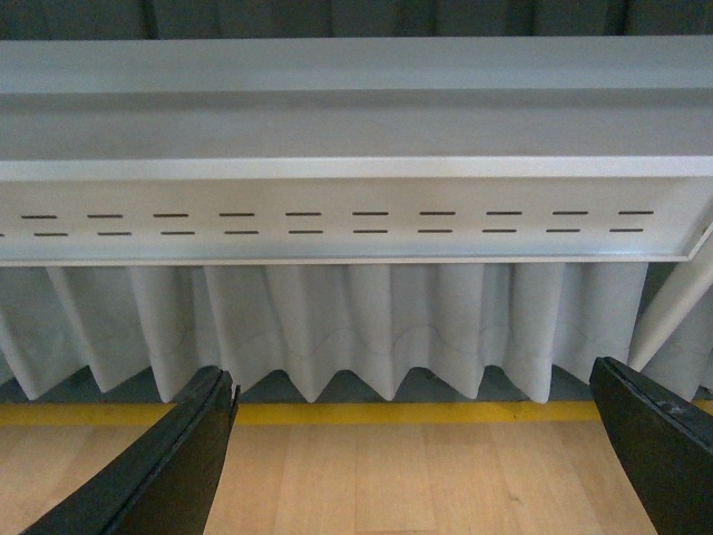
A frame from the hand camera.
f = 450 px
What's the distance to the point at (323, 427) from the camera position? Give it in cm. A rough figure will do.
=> Roughly 79 cm
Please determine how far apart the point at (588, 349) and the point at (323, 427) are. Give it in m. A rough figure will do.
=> Roughly 0.47 m
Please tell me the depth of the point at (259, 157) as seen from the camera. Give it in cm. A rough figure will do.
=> Roughly 48 cm
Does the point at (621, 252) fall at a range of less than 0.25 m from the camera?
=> No
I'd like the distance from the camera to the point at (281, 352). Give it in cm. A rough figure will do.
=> Roughly 78 cm
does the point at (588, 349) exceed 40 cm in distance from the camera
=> Yes
